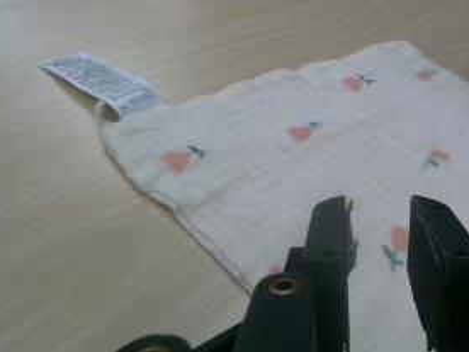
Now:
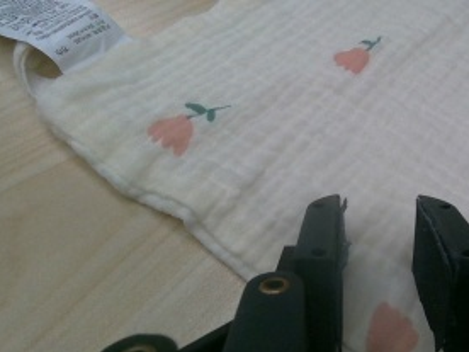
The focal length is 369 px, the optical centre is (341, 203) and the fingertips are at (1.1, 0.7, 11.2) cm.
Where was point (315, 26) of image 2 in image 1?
[282, 110]
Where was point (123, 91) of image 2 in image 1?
[152, 134]
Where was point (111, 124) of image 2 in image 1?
[141, 151]
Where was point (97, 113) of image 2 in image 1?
[135, 144]
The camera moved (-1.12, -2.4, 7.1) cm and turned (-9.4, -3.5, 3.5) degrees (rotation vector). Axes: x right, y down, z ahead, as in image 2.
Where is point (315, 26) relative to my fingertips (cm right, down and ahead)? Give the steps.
In image 1: (282, 110)
Lens distortion: too large to triangulate
Depth ≈ 17.1 cm
Right of the camera = (x - centre x) · depth / focal length = (315 - 341) · 17.1 / 369 = -1.2 cm
Down from the camera = (y - centre y) · depth / focal length = (26 - 203) · 17.1 / 369 = -8.2 cm
Offset = (right, down, depth) - fingertips = (-1.2, -8.2, 17.1) - (1.1, 0.7, 11.2) = (-2.3, -8.9, 5.9) cm
Between the fingers? no
